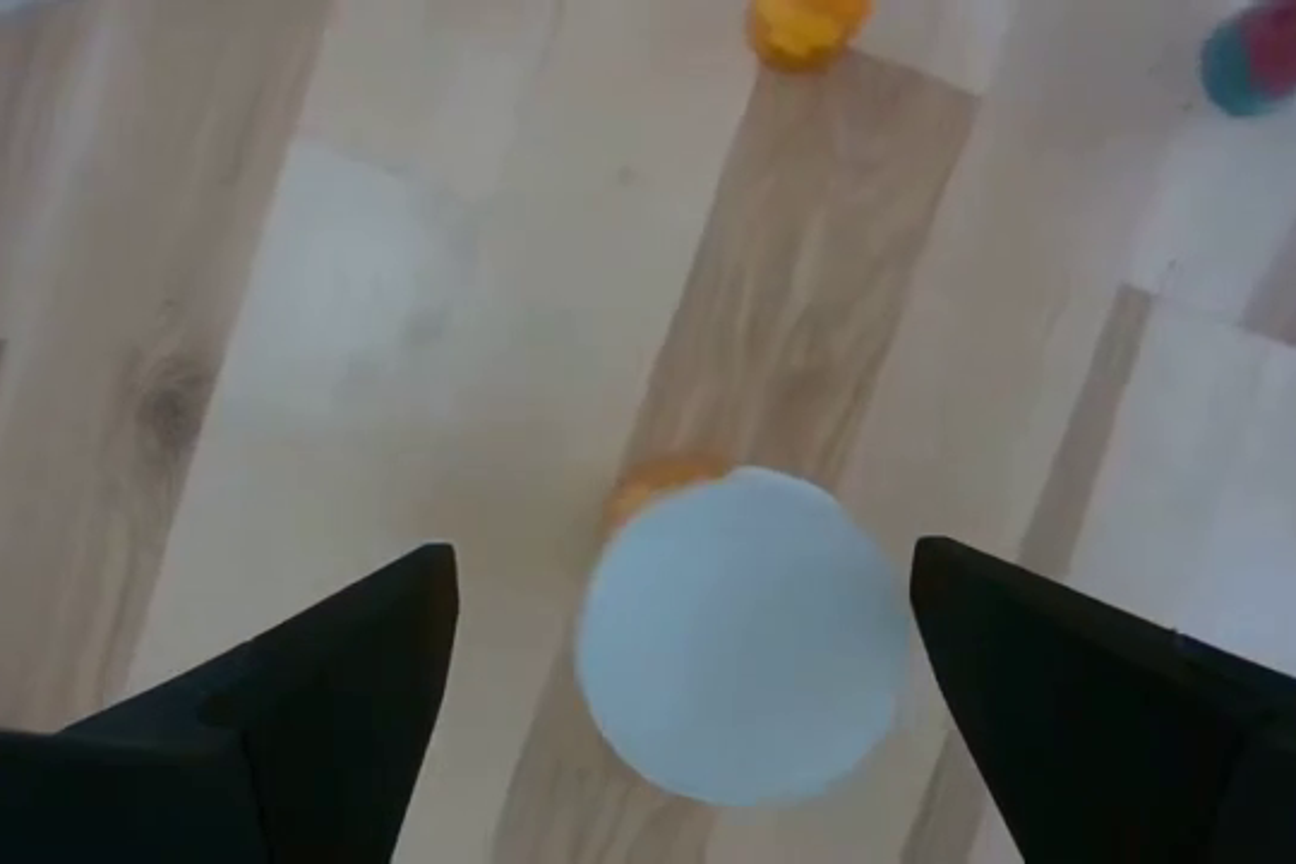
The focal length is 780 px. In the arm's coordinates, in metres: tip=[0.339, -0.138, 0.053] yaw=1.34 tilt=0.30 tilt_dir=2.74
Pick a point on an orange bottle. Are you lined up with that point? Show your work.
Orange bottle: pixel (790, 51)
Where the gripper would land: (681, 575)
Error right in the picture ≈ 0.028 m
Error up in the picture ≈ 0.093 m
Picture right, in the arm's axes = (cos(yaw), sin(yaw)) = (cos(1.34), sin(1.34)) = (0.229, 0.973)
Picture up, in the arm's axes = (-sin(yaw), cos(yaw)) = (-0.973, 0.229)
Move = error right * picture right + error up * picture up = 0.028 * (0.229, 0.973) + 0.093 * (-0.973, 0.229) = (-0.084, 0.049) m
New position = tip + move = (0.339, -0.138) + (-0.084, 0.049) = (0.255, -0.089) m
Distance to move = sqrt((-0.084)^2 + 0.049^2) = 0.097 m
Lined up (within 0.02 m)? 0.097 >= 0.02, so no
